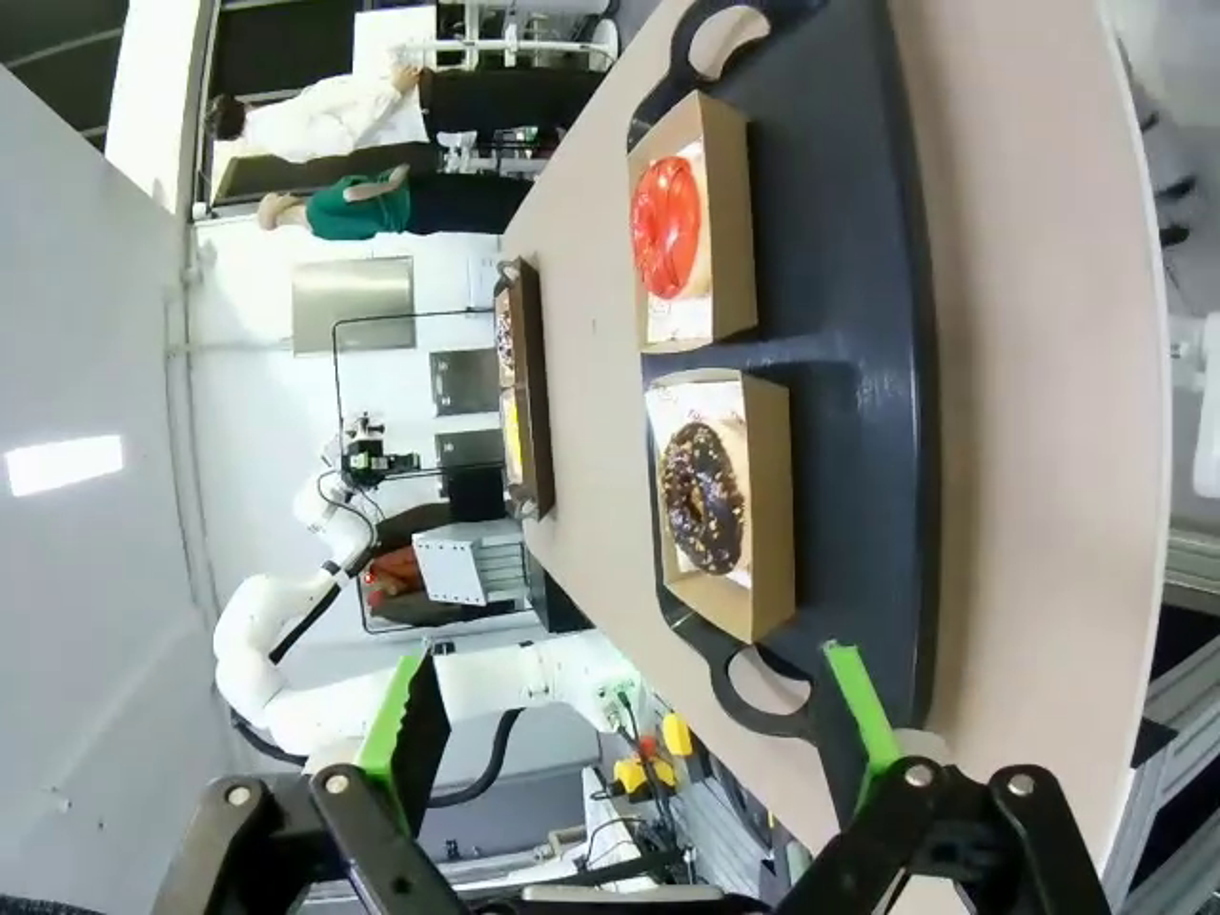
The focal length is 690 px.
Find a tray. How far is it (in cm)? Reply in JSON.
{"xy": [845, 334], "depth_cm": 30.6}
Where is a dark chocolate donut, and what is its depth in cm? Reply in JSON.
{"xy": [706, 504], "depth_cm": 40.0}
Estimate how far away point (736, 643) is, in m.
0.434
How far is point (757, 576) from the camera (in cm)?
36.1
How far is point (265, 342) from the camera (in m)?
4.098
